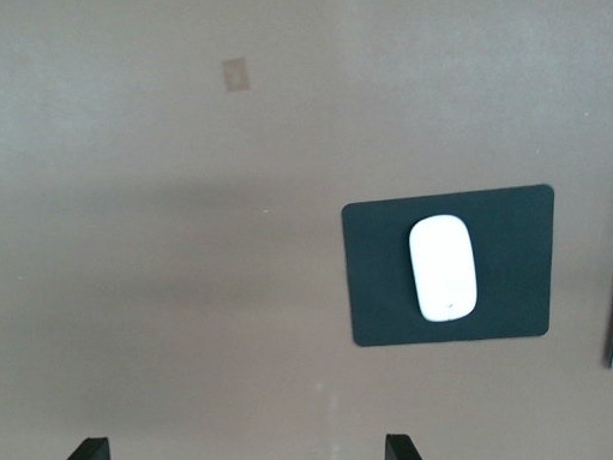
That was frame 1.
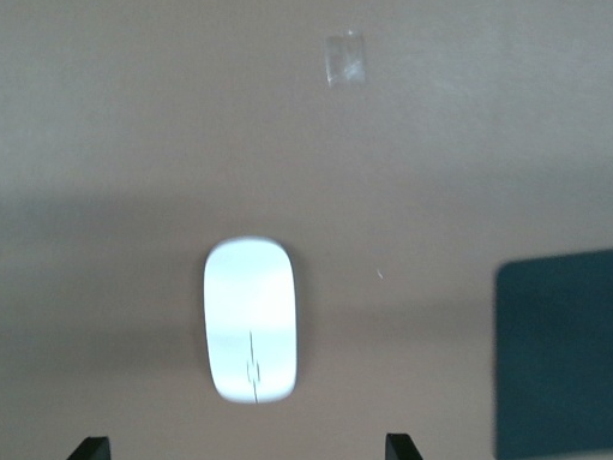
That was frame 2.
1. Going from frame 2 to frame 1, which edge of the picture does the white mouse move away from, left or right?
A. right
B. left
B
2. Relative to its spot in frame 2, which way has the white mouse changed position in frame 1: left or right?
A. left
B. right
B
